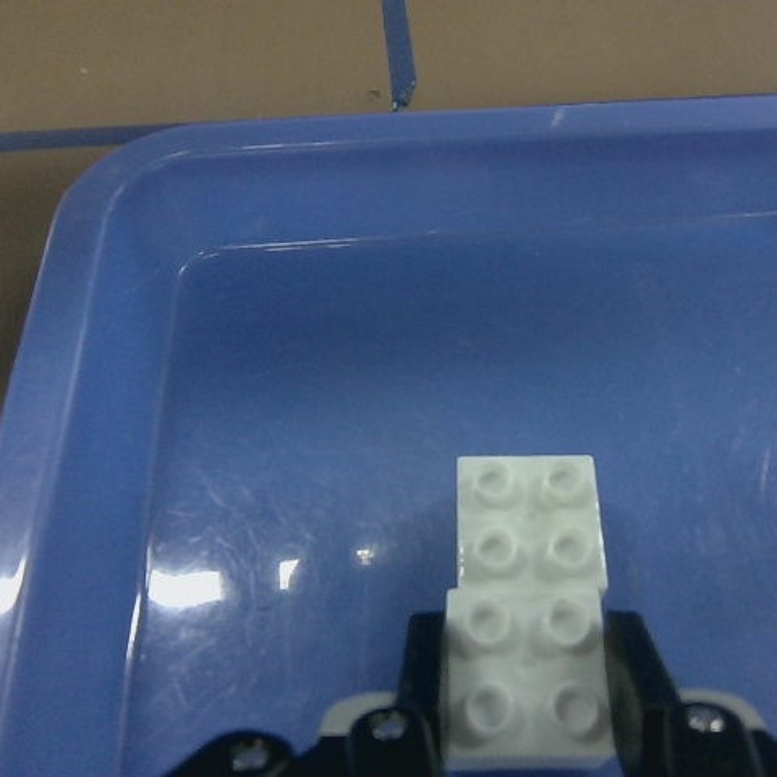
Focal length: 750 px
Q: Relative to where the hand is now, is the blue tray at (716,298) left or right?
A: right
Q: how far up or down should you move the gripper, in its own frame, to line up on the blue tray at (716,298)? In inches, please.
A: up: 3.1
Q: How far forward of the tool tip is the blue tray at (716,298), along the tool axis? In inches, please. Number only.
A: 3.0
